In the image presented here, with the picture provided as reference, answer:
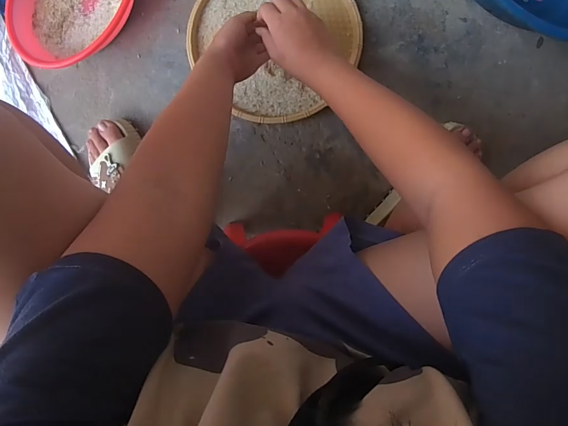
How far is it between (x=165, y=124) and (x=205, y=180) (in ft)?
0.209

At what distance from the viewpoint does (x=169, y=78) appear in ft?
1.949

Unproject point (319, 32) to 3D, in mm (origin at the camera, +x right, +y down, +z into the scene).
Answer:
(40, -211, 433)

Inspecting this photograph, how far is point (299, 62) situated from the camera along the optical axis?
430mm

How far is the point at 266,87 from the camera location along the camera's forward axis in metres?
0.577

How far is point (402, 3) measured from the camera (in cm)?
55.1

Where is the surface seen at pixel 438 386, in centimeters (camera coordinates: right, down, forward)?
(9.2, 11.2, 21.8)

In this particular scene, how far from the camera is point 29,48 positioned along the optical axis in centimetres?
54.0

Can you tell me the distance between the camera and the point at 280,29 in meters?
0.430

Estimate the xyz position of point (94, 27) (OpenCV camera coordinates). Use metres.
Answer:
(-0.326, -0.294, 0.559)

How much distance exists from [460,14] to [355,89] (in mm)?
347

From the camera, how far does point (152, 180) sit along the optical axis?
0.966 ft

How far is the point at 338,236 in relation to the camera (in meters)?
0.449

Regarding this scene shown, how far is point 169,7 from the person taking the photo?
571mm
